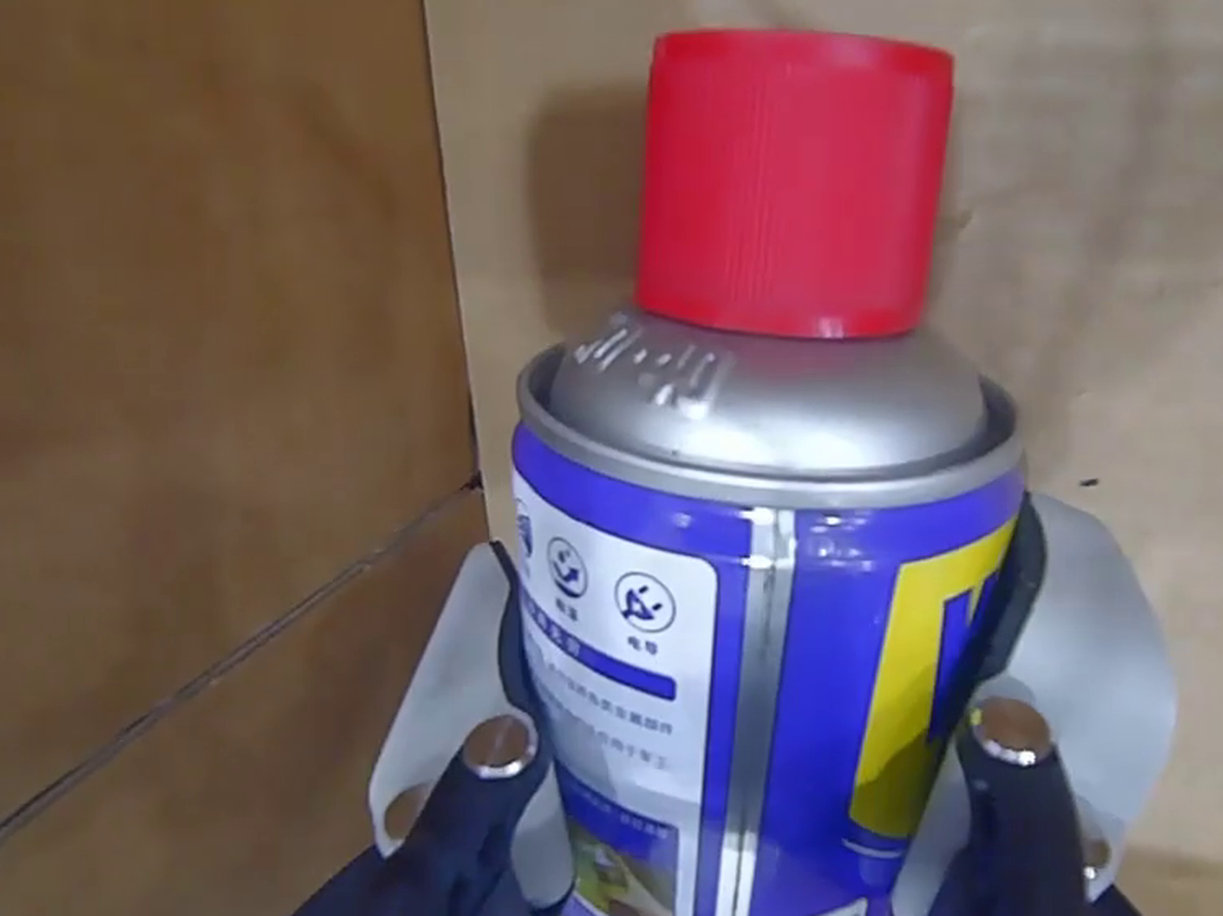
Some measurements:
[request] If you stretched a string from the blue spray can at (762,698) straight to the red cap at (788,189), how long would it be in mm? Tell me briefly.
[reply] About 53 millimeters, straight-line.
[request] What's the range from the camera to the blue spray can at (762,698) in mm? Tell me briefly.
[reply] 85 millimeters.
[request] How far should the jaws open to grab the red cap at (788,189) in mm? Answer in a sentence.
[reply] My estimate is 33 millimeters.
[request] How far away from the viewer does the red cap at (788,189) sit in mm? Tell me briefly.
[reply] 78 millimeters or so.
